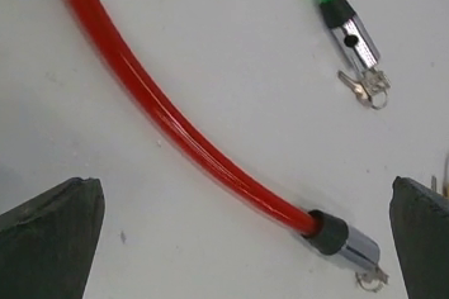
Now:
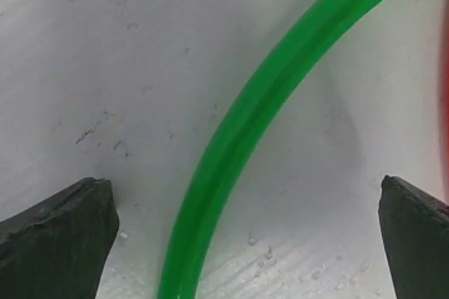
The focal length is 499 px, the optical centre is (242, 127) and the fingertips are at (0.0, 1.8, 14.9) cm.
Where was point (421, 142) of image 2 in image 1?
[70, 40]
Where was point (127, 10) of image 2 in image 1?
out of view
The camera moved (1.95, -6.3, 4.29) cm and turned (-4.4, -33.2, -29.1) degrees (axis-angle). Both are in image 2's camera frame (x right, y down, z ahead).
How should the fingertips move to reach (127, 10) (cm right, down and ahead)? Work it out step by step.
Match in image 1: out of view, so can't triangulate
Depth by eye ≈ 14.5 cm
Right of the camera = (x - centre x) · depth / focal length = (127 - 242) · 14.5 / 499 = -3.3 cm
Down from the camera = (y - centre y) · depth / focal length = (10 - 127) · 14.5 / 499 = -3.4 cm
Offset = (right, down, depth) - fingertips = (-3.3, -3.4, 14.5) - (0.0, 1.8, 14.9) = (-3.3, -5.2, -0.4) cm
Between the fingers? no
